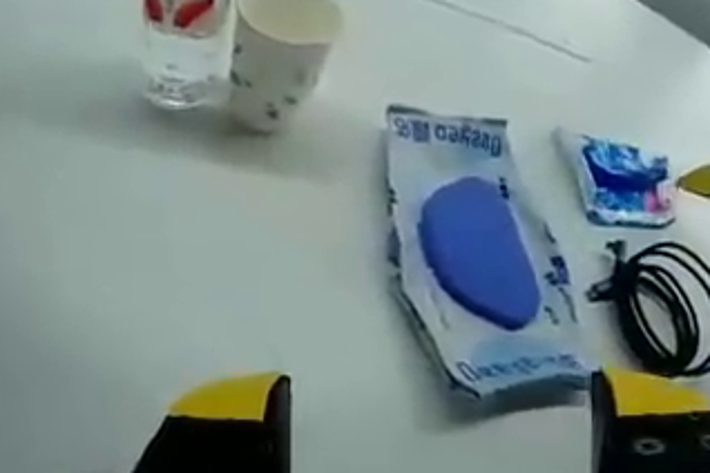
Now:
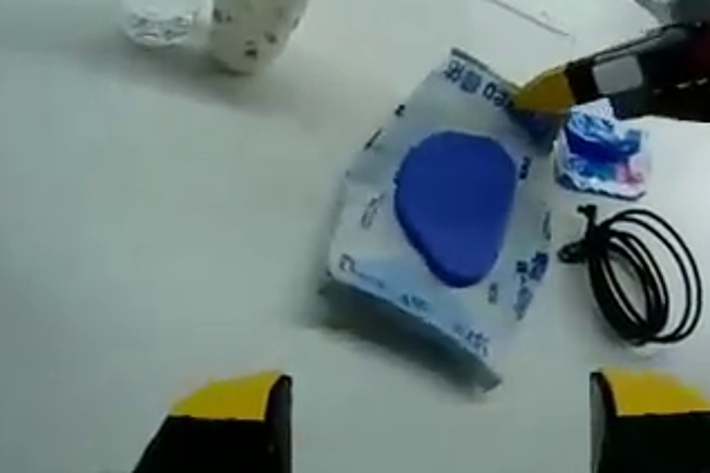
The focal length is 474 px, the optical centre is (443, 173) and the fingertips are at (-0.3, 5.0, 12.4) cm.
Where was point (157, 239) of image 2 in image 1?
[191, 303]
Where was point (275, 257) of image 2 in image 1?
[307, 311]
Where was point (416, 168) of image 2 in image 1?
[439, 215]
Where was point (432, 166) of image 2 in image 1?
[455, 212]
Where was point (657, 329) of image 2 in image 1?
[687, 361]
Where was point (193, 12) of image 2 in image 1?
[210, 75]
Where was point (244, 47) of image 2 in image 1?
[265, 109]
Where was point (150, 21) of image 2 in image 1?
[169, 85]
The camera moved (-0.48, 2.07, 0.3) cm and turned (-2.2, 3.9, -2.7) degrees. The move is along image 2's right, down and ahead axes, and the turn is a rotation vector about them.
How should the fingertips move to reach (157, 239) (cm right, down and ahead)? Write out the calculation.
In image 1: (191, 303)
Lens distortion: too large to triangulate
Depth ≈ 18.5 cm
Right of the camera ≈ -13.0 cm
Down from the camera ≈ 3.0 cm
From the fingertips = (right, down, depth) − fingertips = (-13.0, 3.0, 18.5) − (-0.3, 5.0, 12.4) = (-12.7, -2.0, 6.1) cm
Between the fingers? no
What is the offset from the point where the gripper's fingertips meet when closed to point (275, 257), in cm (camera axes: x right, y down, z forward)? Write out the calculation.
In image 1: (307, 311)
Lens distortion: too large to triangulate
Depth ≈ 21.4 cm
Right of the camera ≈ -8.0 cm
Down from the camera ≈ 4.0 cm
From the fingertips = (right, down, depth) − fingertips = (-8.0, 4.0, 21.4) − (-0.3, 5.0, 12.4) = (-7.7, -1.0, 9.0) cm
Between the fingers? no
